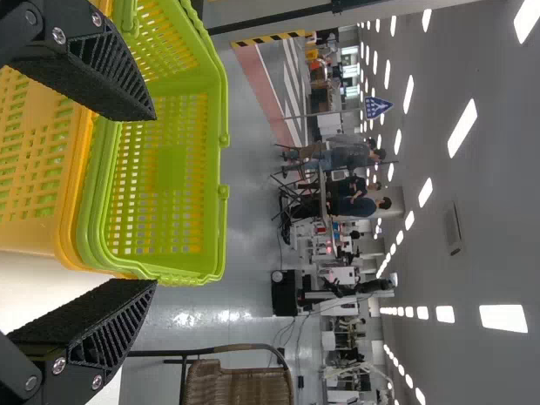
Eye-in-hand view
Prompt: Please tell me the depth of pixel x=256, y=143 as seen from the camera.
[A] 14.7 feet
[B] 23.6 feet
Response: A

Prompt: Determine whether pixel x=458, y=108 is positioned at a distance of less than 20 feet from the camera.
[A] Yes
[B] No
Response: A

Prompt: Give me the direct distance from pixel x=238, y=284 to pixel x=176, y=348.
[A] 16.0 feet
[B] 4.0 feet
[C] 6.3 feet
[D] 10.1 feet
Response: B

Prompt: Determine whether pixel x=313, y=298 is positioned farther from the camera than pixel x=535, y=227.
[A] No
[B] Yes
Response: B

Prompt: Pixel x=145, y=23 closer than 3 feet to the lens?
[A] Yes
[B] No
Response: A

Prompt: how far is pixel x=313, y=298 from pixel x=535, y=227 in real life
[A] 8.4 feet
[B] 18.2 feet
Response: A

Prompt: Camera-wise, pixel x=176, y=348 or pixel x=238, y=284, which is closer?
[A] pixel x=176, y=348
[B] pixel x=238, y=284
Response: A

